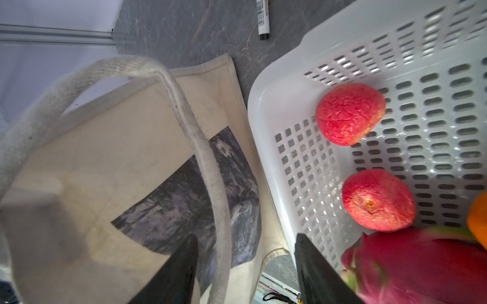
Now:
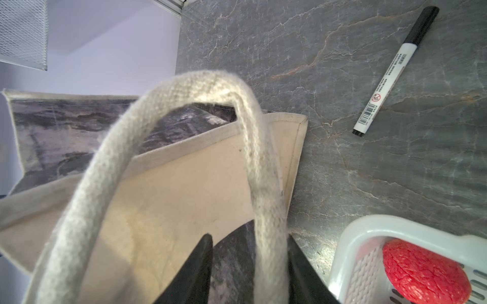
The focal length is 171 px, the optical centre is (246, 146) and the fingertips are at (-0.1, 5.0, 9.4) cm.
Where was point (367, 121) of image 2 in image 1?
[263, 20]
